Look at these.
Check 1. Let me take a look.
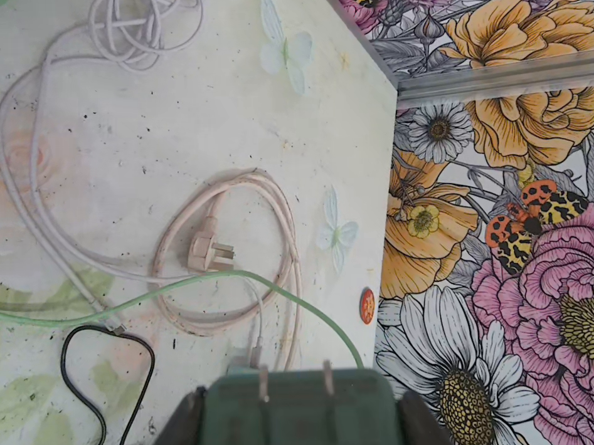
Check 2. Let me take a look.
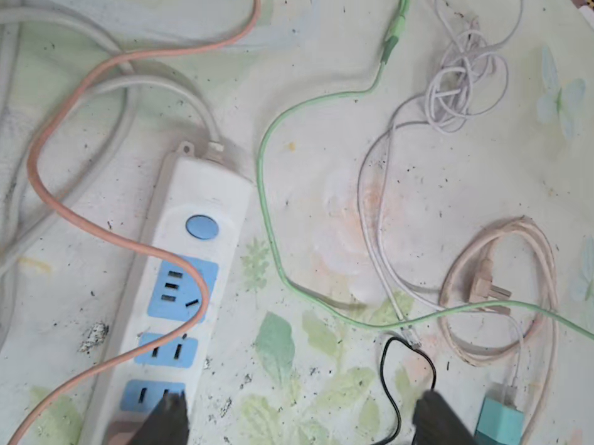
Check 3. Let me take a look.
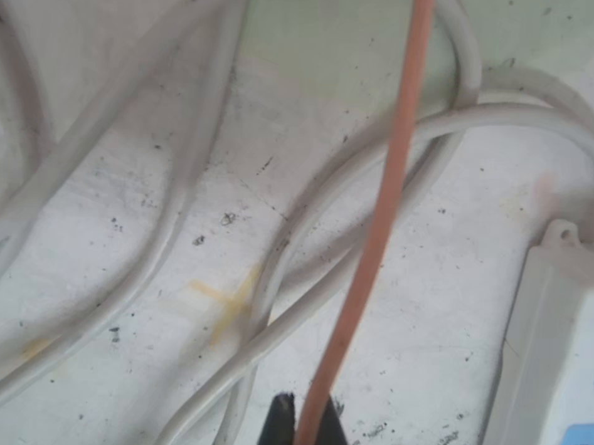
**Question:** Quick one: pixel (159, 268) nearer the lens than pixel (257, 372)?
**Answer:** Yes.

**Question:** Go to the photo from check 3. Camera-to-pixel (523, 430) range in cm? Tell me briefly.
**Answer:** Maybe 16.2 centimeters.

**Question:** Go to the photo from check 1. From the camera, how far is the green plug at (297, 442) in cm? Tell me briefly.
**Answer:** The camera is 8.7 centimeters from the green plug at (297, 442).

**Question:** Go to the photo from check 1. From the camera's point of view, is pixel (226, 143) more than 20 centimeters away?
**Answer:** Yes.

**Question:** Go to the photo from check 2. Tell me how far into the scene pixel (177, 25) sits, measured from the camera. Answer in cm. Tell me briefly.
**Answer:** Approximately 25.6 centimeters.

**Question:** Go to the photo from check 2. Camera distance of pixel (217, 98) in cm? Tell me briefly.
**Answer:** Its depth is about 27.5 centimeters.

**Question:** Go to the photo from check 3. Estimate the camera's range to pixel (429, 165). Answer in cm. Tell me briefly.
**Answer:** 14.1 centimeters from the camera.

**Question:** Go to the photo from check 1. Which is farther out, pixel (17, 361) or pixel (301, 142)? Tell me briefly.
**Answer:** That's pixel (301, 142).

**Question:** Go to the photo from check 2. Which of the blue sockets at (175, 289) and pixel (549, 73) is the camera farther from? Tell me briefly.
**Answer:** pixel (549, 73)

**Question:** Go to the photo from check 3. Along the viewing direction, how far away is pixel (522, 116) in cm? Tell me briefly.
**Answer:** Its depth is about 13.4 centimeters.

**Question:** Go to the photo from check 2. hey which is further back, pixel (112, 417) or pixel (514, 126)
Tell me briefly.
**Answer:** My answer is pixel (514, 126).

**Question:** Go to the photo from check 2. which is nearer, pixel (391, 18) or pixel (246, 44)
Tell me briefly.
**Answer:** Pixel (246, 44) is nearer.

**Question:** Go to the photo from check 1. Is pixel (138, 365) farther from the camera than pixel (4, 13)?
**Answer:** Yes.

